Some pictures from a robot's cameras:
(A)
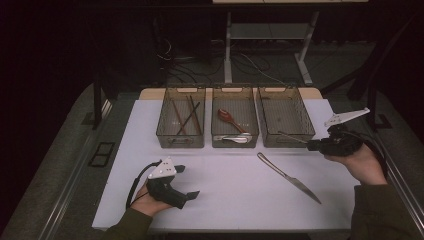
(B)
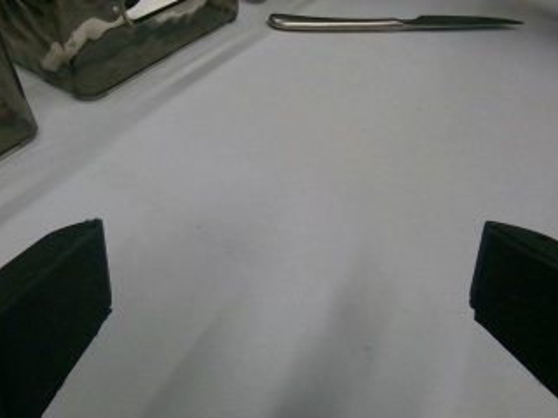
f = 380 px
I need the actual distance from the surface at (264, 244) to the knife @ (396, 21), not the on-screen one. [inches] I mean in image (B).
about 10.1 inches
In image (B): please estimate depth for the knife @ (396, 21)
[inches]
about 12.6 inches
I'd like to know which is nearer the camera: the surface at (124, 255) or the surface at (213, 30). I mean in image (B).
the surface at (124, 255)
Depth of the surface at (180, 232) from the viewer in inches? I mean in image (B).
about 6.2 inches
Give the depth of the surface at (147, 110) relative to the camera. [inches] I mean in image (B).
about 8.1 inches
